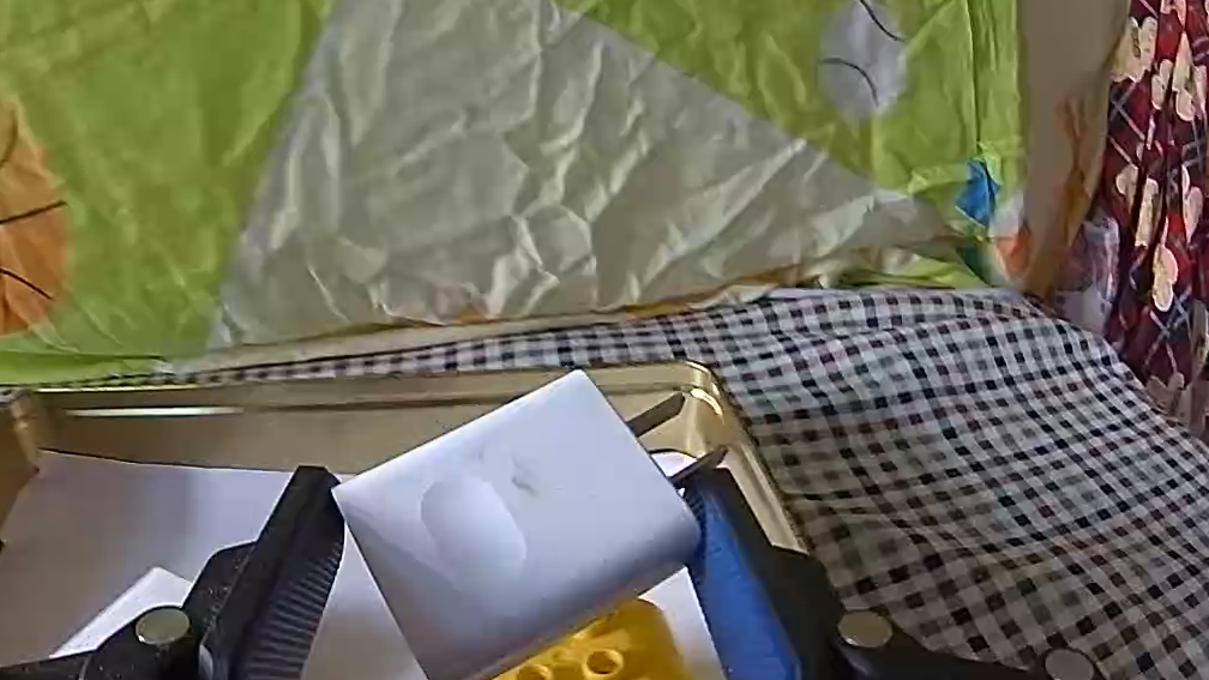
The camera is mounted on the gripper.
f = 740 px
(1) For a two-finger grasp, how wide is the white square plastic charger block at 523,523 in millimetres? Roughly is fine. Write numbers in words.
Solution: forty-five millimetres
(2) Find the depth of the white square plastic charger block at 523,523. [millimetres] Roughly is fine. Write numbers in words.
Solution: one hundred five millimetres
